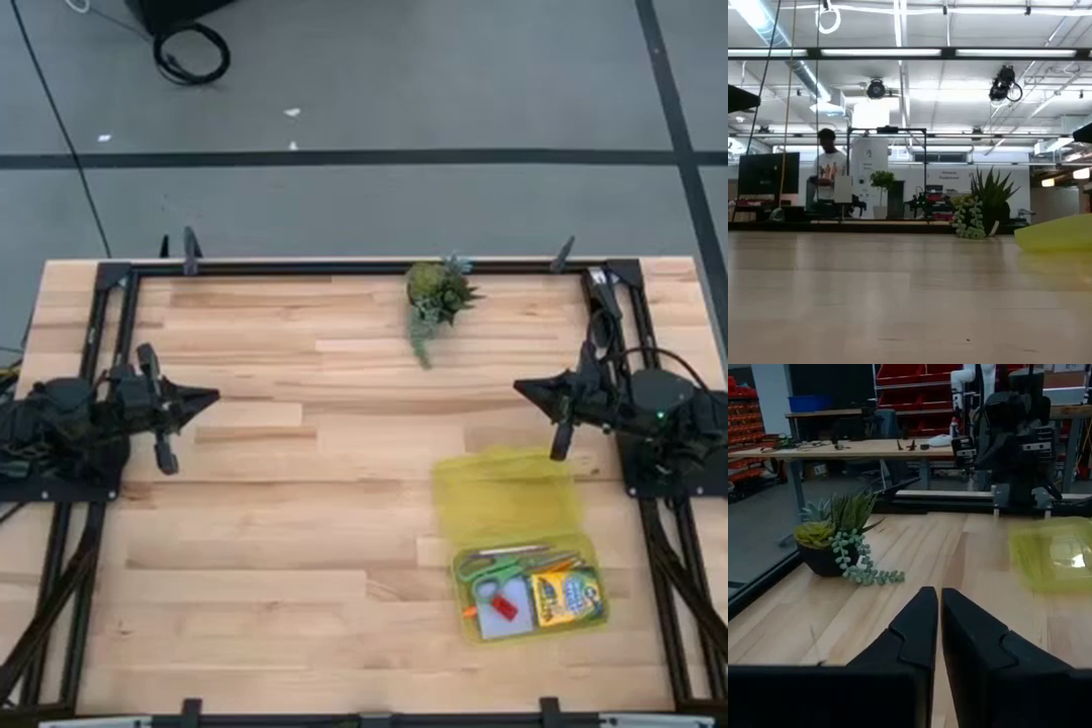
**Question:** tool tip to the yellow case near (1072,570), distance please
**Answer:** 44.0 cm

